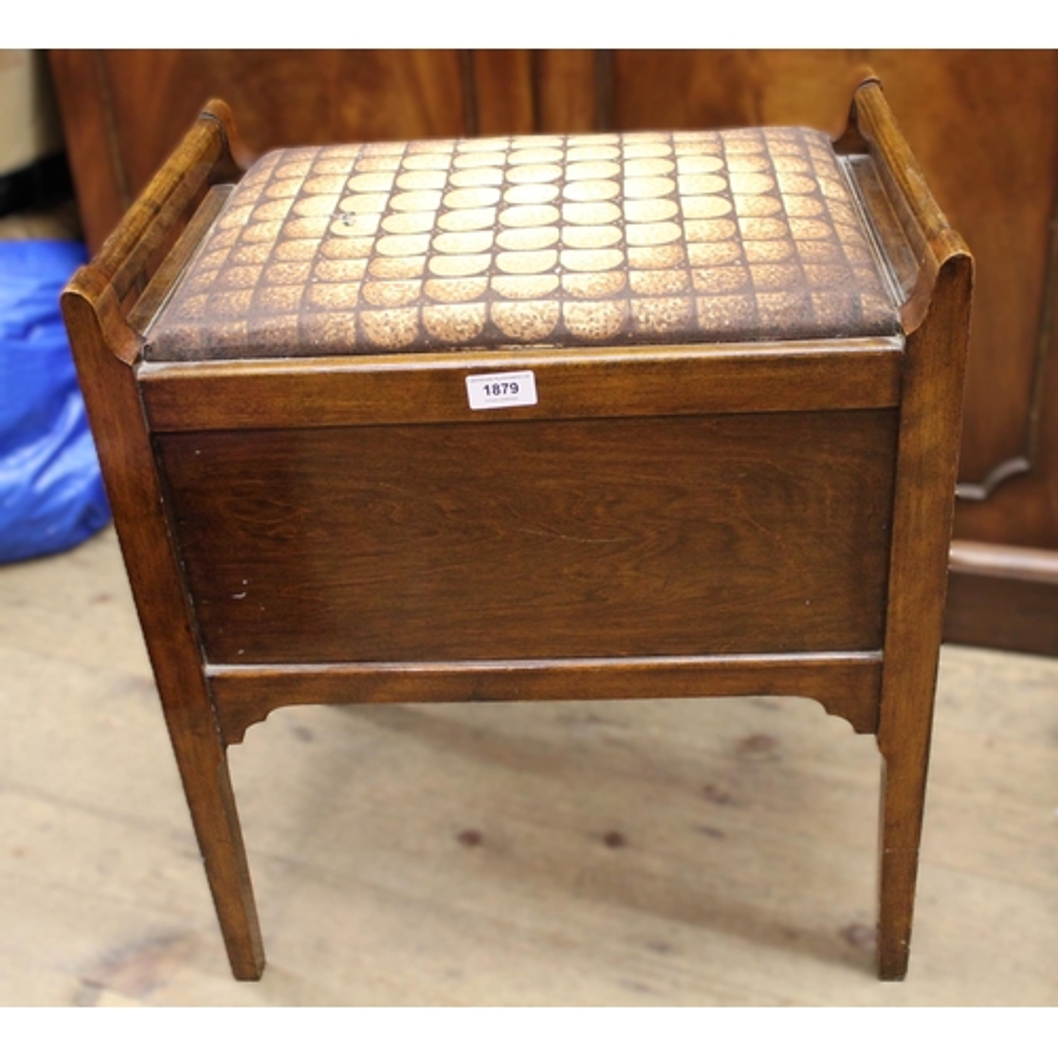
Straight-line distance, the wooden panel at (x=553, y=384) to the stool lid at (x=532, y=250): 0.4 ft.
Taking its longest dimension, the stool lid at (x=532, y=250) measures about 1.4 ft.
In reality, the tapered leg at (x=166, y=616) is 0.1 ft wide.
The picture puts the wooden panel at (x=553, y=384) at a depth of 4.3 ft.
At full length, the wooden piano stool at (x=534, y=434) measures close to 1.7 ft.
